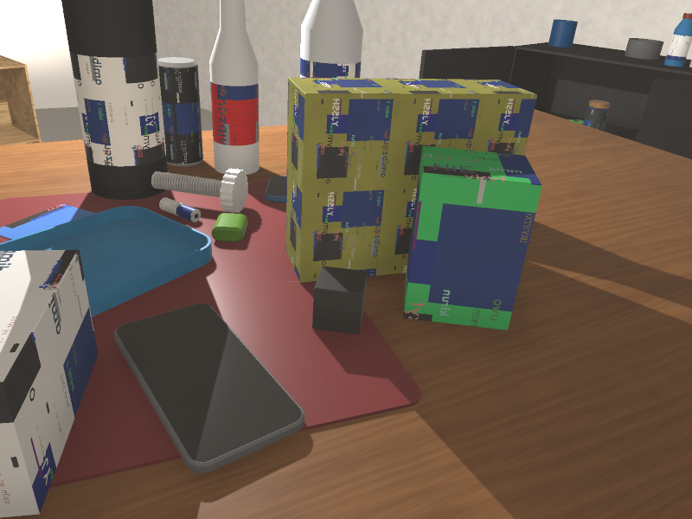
(1) Tell me how far into the scene the can at pixel (x=181, y=111) sits, measured from the camera. (Unit: centimetres) Number only.
Solution: 72.1
(2) What's the depth to the box at pixel (x=380, y=160)? (Unit: centimetres) Number only.
Solution: 46.6
(3) Find the depth of the card at pixel (x=43, y=221). (Unit: centimetres) Number only.
Solution: 57.7
(4) which one is more distant the point at (x=419, y=106) or the point at (x=117, y=67)
Solution: point at (x=117, y=67)
(5) Tell me how far into the scene the point at (x=472, y=419) sits, measured from the camera. (Unit: centimetres) Number only.
Solution: 36.5
(6) Am I right that the point at (x=502, y=116) is closer to the camera than the point at (x=293, y=480), or not?
Solution: no
(7) What's the distance to the point at (x=113, y=209) from the camera position? (Unit: centimetres) Number only.
Solution: 57.7
